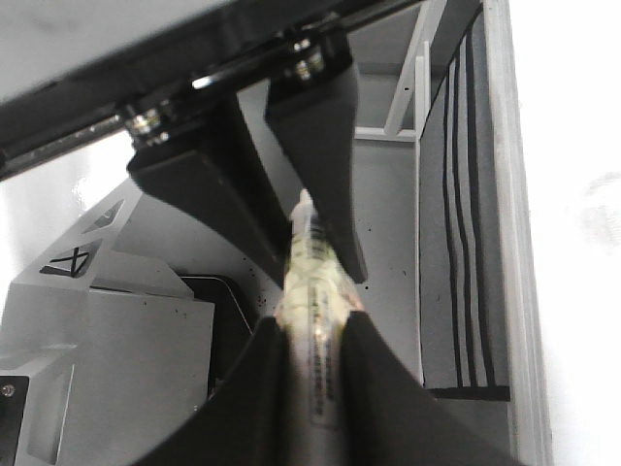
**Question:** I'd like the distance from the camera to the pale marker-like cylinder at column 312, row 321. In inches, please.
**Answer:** 4.4

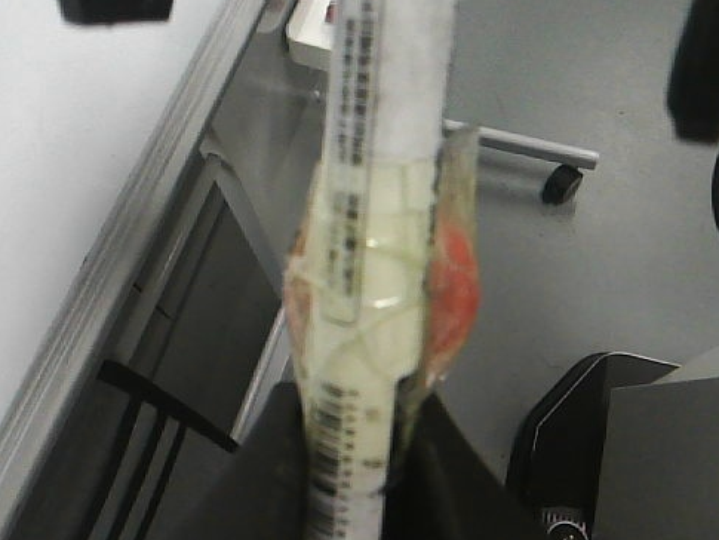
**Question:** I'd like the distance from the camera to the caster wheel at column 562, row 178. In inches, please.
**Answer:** 46.0

